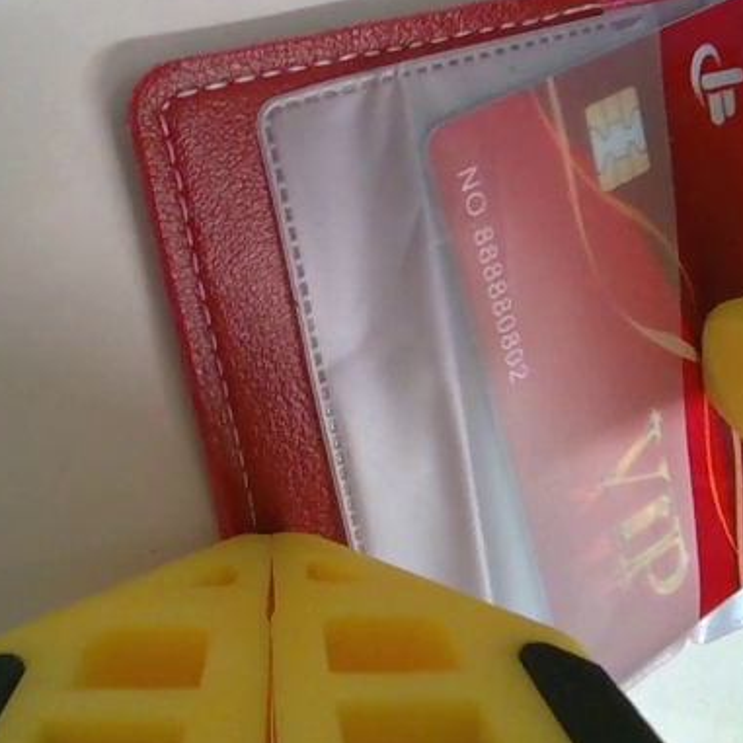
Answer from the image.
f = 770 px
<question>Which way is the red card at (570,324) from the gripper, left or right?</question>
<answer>right</answer>
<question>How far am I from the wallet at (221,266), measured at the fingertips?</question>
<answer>about 3.9 cm</answer>
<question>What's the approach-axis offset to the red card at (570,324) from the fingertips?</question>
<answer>about 1.8 cm</answer>
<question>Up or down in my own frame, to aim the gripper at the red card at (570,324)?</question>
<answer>up</answer>
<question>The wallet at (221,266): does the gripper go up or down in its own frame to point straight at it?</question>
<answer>up</answer>
